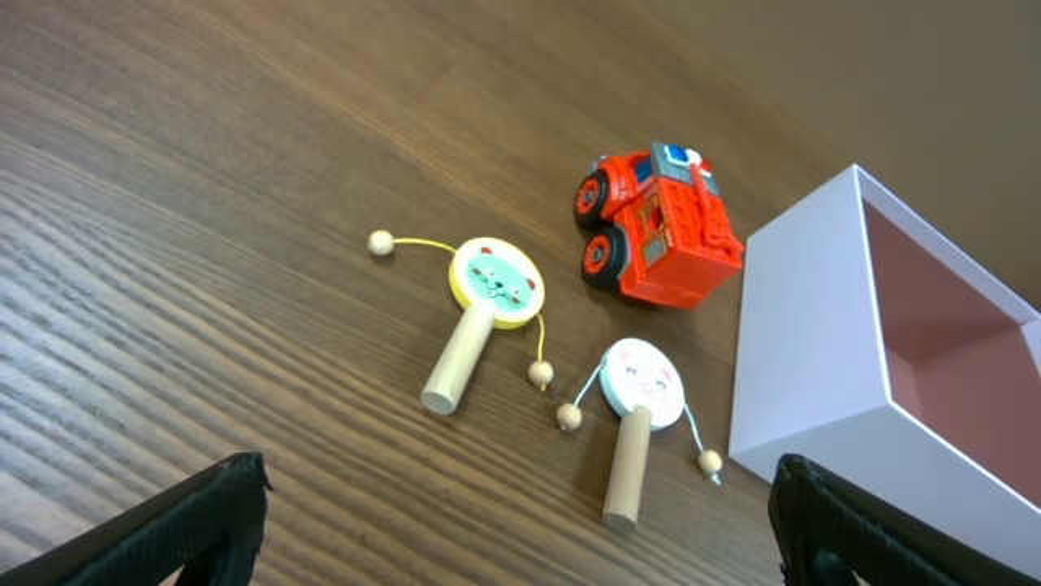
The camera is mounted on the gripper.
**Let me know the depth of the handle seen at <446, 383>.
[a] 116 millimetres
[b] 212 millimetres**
[b]

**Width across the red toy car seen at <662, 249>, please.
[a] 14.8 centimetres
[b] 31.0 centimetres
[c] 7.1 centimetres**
[c]

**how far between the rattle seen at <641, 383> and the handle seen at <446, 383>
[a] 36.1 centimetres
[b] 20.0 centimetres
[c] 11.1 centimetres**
[c]

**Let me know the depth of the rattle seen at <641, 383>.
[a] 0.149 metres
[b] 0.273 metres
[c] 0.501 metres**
[b]

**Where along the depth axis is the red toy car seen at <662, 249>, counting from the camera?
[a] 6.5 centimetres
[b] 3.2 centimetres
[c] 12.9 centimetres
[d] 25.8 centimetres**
[d]

